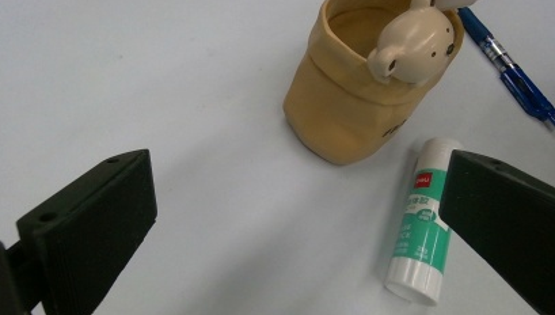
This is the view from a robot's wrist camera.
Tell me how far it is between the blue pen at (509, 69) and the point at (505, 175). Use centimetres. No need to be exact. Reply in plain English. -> The distance from the blue pen at (509, 69) to the point at (505, 175) is 23cm.
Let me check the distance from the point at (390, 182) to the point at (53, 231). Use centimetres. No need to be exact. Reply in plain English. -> The point at (53, 231) lies at a distance from the point at (390, 182) of about 18cm.
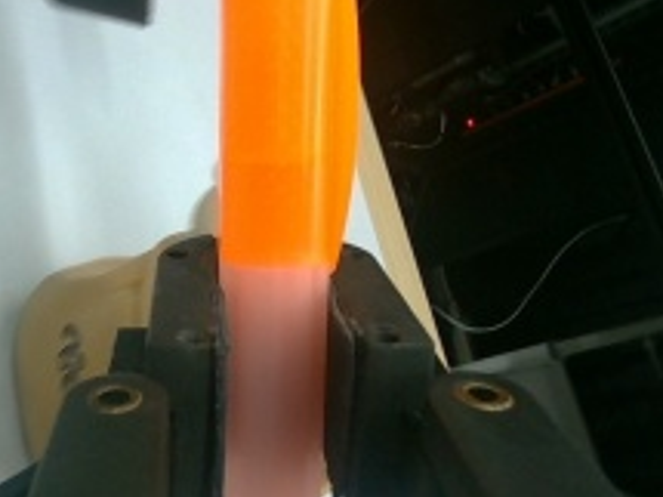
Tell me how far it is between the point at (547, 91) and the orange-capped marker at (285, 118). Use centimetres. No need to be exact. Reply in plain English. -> The distance from the point at (547, 91) to the orange-capped marker at (285, 118) is 187cm.
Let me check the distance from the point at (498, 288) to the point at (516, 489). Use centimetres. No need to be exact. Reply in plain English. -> The point at (516, 489) lies at a distance from the point at (498, 288) of about 179cm.
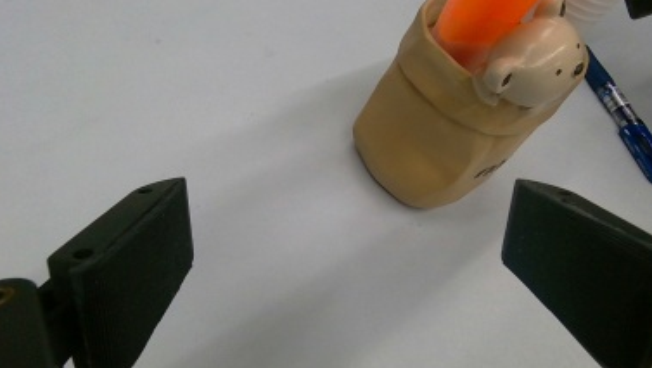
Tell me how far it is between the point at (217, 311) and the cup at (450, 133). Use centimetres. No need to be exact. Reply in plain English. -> The distance from the point at (217, 311) to the cup at (450, 133) is 12cm.
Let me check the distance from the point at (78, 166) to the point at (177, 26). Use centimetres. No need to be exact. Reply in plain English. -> The point at (177, 26) lies at a distance from the point at (78, 166) of about 11cm.
